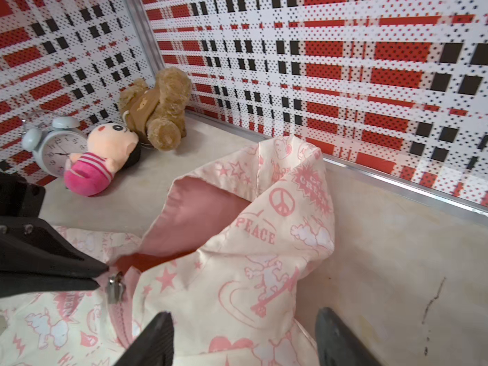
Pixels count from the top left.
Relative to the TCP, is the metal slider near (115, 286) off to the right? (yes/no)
No

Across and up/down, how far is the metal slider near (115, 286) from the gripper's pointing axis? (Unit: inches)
3.4 to the left, 1.2 down

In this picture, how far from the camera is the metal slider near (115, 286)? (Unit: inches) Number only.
6.2

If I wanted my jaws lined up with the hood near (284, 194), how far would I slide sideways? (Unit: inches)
1.7 to the right

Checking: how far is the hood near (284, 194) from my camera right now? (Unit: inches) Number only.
9.8

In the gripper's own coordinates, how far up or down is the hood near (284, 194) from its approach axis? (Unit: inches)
0.8 down

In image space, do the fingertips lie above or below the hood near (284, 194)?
Below

